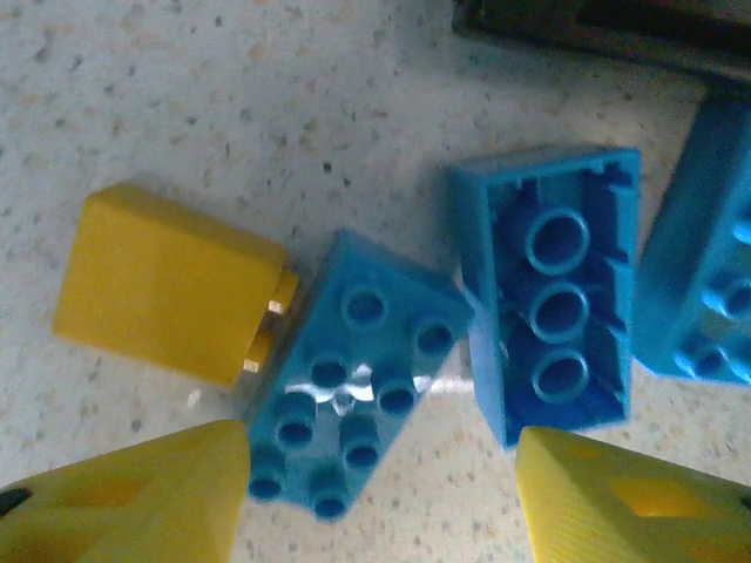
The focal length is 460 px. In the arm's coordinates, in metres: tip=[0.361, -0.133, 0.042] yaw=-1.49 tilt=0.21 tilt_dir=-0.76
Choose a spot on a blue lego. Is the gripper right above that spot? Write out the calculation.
Blue lego: at (381, 319)
Spot straight below the gripper: (375, 423)
Offset right in the picture ≈ 0.001 m
Offset up in the picture ≈ 0.026 m
Picture right, in the arm's axes = (cos(yaw), sin(yaw)) = (cos(-1.49), sin(-1.49)) = (0.081, -0.997)
Picture up, in the arm's axes = (-sin(yaw), cos(yaw)) = (0.997, 0.081)
Move = offset right × picture right + offset up × picture up = 0.001 × (0.081, -0.997) + 0.026 × (0.997, 0.081) = (0.026, 0.001) m
New position = tip + move = (0.361, -0.133) + (0.026, 0.001) = (0.387, -0.132) m
Distance to move = √(0.026² + 0.001²) = 0.026 m
Lined up (within 0.02 m)? 0.026 ≥ 0.02, so no
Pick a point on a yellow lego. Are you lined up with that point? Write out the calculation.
Yellow lego: at (173, 287)
Spot straight below the gripper: (375, 423)
Offset right in the picture ≈ -0.040 m
Offset up in the picture ≈ 0.032 m
Picture right, in the arm's axes = (cos(yaw), sin(yaw)) = (cos(-1.49), sin(-1.49)) = (0.081, -0.997)
Picture up, in the arm's axes = (-sin(yaw), cos(yaw)) = (0.997, 0.081)
Move = offset right × picture right + offset up × picture up = -0.040 × (0.081, -0.997) + 0.032 × (0.997, 0.081) = (0.029, 0.042) m
New position = tip + move = (0.361, -0.133) + (0.029, 0.042) = (0.390, -0.091) m
Distance to move = √(0.029² + 0.042²) = 0.051 m
Lined up (within 0.02 m)? 0.051 ≥ 0.02, so no
